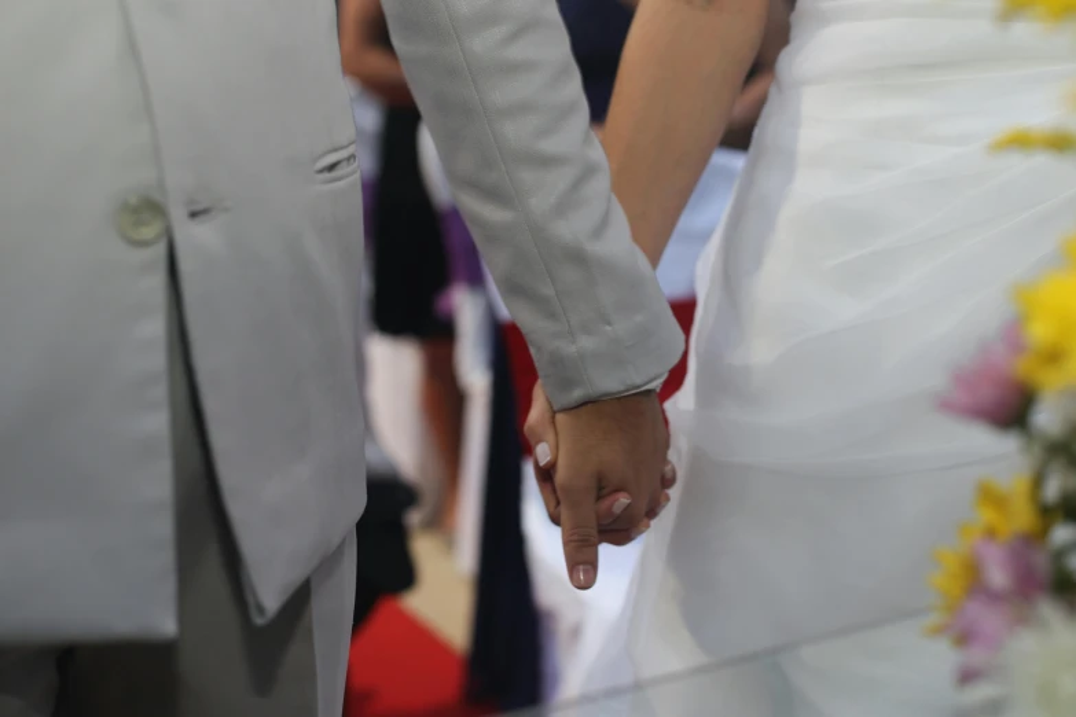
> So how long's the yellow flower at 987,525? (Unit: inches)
I'd put the yellow flower at 987,525 at 4.2 in.
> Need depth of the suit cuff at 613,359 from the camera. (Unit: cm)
It's roughly 157.3 cm from the lens.
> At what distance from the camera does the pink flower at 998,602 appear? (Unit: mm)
Around 1023 mm.
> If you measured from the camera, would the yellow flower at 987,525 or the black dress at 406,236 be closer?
Pretty sure it's the yellow flower.
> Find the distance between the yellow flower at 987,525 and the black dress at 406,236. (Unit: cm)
Straight line: 280.0 cm.
